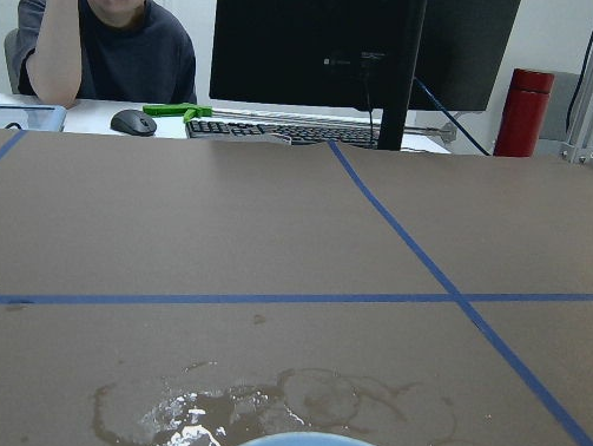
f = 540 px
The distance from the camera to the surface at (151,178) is 57 cm.
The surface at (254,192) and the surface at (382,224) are 14 cm apart.
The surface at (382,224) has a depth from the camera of 52 cm.
